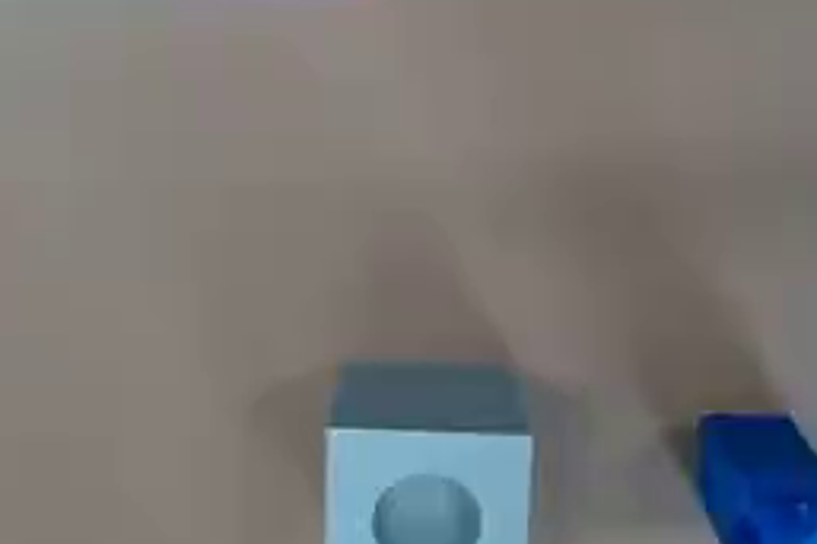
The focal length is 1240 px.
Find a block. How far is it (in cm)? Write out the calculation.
Location: (430, 443)
Edges: (327, 486), (527, 491)
Apparent span = √((527 - 327)² + (491 - 486)²) = 200 px
Real span ≈ 8.9 cm
Distance = focal length × real span / apparent span = 1240 × 8.9 / 200 = 55.2 cm
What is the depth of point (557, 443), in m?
0.626
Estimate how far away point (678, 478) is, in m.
0.631
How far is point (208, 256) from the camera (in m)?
0.601
